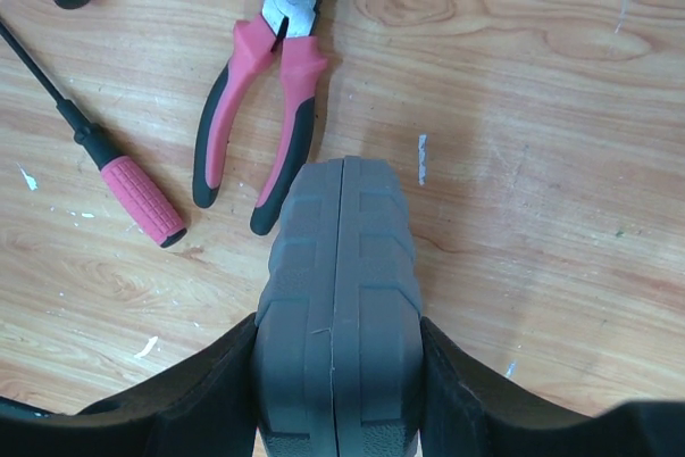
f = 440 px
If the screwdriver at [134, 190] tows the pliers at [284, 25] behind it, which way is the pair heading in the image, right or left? Left
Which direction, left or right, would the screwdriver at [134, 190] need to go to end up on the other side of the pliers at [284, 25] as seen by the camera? Right
